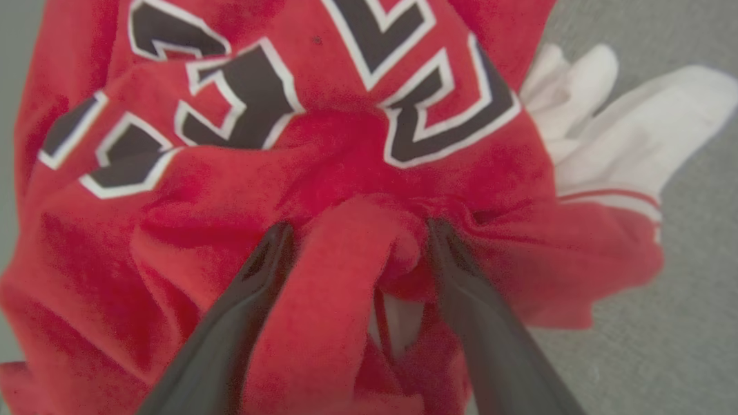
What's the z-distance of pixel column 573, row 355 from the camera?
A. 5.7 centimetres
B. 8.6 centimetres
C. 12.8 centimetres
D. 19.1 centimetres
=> C
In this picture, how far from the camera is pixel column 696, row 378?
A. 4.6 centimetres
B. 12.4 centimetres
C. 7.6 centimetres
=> B
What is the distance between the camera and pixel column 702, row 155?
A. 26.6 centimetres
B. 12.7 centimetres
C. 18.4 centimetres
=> B
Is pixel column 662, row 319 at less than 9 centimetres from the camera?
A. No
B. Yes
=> A
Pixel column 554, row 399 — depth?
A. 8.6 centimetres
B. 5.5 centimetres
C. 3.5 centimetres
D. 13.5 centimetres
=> B
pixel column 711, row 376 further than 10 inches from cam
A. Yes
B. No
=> B
